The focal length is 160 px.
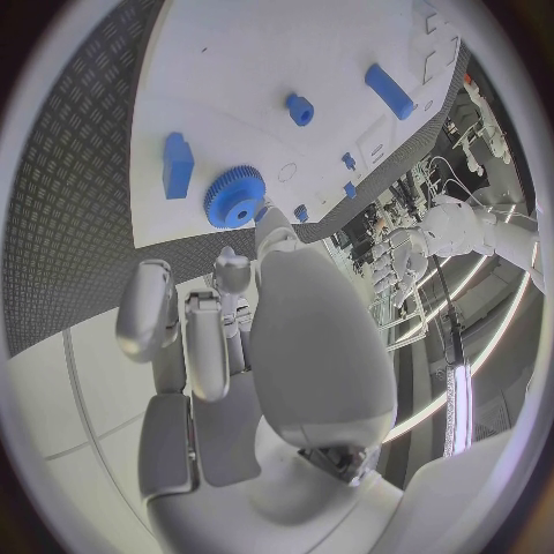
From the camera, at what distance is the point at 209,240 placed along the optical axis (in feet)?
0.662

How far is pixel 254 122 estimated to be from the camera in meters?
0.087

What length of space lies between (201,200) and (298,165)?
107 millimetres

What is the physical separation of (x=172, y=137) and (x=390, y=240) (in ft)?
1.178

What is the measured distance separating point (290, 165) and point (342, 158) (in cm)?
9.4

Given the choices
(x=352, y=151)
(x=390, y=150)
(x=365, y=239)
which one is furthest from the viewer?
(x=365, y=239)

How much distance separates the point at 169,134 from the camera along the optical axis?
0.064m

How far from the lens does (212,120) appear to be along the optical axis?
72 mm

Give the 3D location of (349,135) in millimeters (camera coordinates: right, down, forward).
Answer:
(93, -134, 143)

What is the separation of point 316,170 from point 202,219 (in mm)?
149

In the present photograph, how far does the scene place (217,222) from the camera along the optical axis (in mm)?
137

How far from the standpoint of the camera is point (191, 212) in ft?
0.434

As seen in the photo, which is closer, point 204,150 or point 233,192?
point 204,150

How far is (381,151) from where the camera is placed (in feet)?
0.639

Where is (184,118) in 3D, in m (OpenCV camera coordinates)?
(-0.049, -0.070, 0.061)

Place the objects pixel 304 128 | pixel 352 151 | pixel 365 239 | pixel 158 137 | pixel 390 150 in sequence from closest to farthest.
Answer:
pixel 158 137
pixel 304 128
pixel 352 151
pixel 390 150
pixel 365 239

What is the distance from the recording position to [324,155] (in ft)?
0.521

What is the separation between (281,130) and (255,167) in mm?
36

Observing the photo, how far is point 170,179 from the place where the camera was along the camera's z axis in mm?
63

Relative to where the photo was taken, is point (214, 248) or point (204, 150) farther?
point (214, 248)

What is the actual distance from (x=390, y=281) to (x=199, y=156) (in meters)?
0.350

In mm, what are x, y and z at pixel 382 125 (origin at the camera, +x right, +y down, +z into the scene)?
(147, -159, 137)

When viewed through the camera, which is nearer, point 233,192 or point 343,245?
point 233,192
